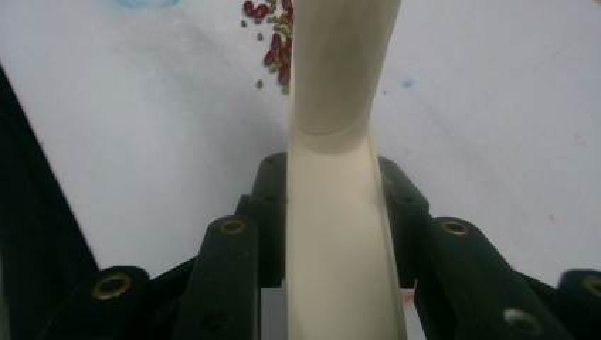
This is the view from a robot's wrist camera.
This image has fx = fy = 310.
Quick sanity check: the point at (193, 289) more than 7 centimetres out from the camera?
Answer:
nope
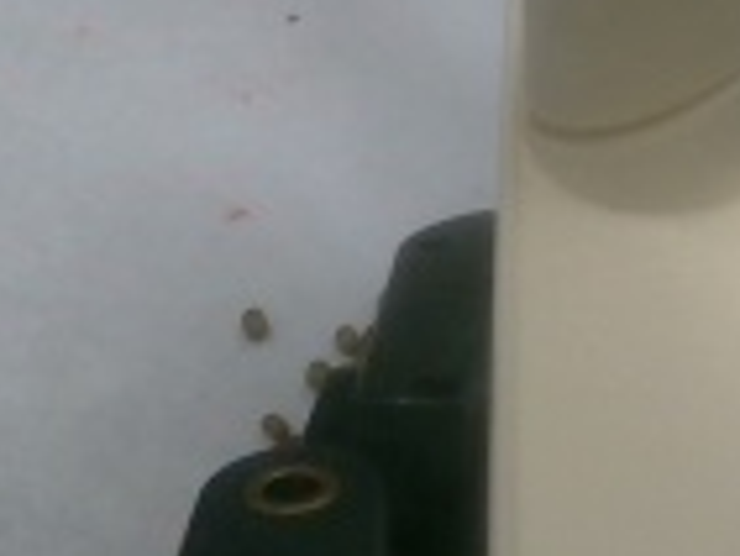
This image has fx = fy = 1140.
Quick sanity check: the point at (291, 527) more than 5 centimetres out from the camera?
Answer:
yep
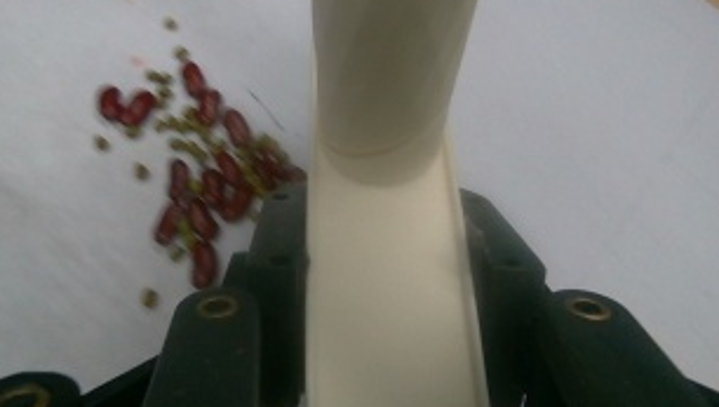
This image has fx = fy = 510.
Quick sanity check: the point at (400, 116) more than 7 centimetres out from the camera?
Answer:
yep
